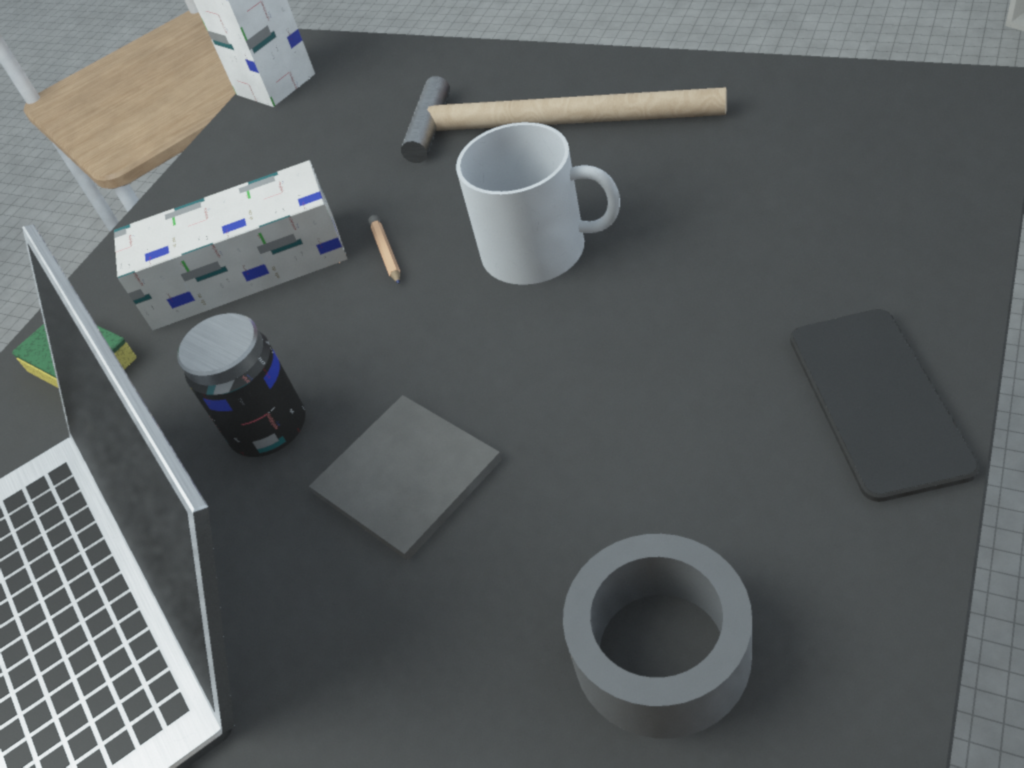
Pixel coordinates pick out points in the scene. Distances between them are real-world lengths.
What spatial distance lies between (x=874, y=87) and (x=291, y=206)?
0.550 m

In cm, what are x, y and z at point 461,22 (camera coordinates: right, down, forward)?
(-14.1, -101.0, 272.9)

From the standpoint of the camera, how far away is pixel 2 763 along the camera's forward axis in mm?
618

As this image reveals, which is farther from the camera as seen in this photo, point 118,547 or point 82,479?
point 82,479

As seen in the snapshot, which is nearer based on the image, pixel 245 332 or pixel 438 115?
pixel 245 332

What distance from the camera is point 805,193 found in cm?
84.0

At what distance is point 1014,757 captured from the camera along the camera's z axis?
4.134 ft

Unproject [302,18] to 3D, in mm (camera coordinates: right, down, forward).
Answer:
(-625, -1091, 2916)

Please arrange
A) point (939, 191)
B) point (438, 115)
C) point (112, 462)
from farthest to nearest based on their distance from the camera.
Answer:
point (438, 115)
point (939, 191)
point (112, 462)

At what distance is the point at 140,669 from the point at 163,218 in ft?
1.358

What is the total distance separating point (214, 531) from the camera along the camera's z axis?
72.1cm

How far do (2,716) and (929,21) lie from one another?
2.405 meters

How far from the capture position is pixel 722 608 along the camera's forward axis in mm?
558

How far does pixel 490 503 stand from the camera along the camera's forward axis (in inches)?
27.26

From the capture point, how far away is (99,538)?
0.720 metres

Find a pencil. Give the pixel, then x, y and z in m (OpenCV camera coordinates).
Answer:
(384, 248), at (-0.115, -0.122, 0.881)

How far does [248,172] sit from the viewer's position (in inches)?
40.00

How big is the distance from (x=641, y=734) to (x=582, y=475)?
0.622 feet
